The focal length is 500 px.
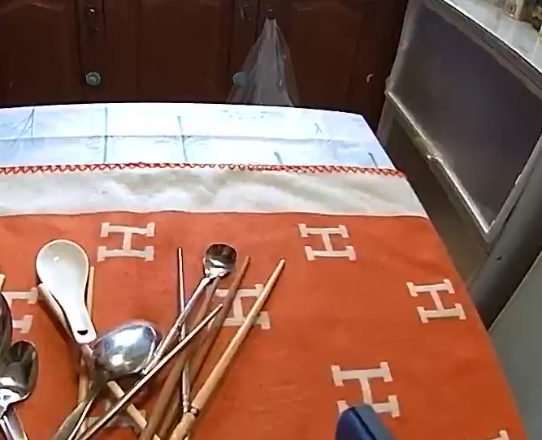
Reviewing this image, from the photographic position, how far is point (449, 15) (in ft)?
3.080

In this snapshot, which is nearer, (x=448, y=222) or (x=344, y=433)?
(x=344, y=433)

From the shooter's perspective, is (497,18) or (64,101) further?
(64,101)

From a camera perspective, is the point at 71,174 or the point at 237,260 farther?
the point at 71,174

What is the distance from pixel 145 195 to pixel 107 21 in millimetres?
797

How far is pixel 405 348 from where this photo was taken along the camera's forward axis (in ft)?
1.200

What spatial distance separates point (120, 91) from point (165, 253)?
90.5 centimetres

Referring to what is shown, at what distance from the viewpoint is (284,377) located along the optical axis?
12.92 inches

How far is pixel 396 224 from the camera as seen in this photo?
0.481 meters

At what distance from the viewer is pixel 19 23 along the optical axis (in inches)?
39.45

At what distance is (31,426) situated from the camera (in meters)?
0.263

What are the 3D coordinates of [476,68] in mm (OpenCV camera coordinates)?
(418, -301, 898)

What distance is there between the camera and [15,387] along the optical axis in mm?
272

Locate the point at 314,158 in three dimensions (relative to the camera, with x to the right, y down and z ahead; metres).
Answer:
(0.049, -0.068, 0.552)

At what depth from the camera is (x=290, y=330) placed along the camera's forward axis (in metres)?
0.361

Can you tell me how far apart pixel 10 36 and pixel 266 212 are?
0.929 meters

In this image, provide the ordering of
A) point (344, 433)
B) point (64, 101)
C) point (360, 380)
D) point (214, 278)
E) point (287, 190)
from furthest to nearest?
point (64, 101) → point (287, 190) → point (214, 278) → point (360, 380) → point (344, 433)

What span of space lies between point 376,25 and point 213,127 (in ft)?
2.689

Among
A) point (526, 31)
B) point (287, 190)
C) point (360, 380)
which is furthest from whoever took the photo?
point (526, 31)

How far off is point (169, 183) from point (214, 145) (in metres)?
0.093

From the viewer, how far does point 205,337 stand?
1.117ft

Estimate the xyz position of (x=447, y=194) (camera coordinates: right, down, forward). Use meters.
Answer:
(0.385, -0.061, 1.032)

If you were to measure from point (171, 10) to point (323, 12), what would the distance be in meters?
0.367
